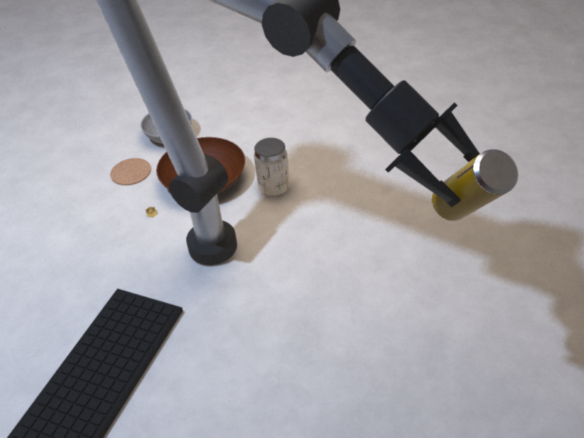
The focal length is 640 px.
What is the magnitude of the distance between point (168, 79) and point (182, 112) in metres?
0.057

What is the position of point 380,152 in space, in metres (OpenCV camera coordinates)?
(0.189, -0.142, 1.369)

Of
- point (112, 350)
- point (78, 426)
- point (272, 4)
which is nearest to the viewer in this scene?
point (272, 4)

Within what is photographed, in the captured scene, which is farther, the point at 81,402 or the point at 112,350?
the point at 112,350

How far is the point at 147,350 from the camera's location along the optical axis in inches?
40.33

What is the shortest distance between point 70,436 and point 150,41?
580 mm

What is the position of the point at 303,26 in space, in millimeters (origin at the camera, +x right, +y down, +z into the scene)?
(13, -227, 757)

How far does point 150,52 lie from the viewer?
3.054 ft

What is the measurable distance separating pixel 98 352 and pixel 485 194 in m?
0.655

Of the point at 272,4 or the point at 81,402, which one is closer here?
the point at 272,4

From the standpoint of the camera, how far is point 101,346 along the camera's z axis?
1.038 metres

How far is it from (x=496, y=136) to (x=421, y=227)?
1.083 feet

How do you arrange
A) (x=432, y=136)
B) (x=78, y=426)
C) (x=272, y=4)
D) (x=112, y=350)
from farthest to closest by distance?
(x=432, y=136) > (x=112, y=350) > (x=78, y=426) > (x=272, y=4)

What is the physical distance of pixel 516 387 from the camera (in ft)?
3.127

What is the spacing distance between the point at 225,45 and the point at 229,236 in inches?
30.09

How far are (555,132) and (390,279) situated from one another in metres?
0.555

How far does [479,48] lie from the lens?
5.393ft

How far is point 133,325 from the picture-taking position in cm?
106.1

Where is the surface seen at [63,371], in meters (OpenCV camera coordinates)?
(-0.358, 0.239, 1.005)

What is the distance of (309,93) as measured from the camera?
154.7 cm

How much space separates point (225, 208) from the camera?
50.20 inches

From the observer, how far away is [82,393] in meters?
0.979
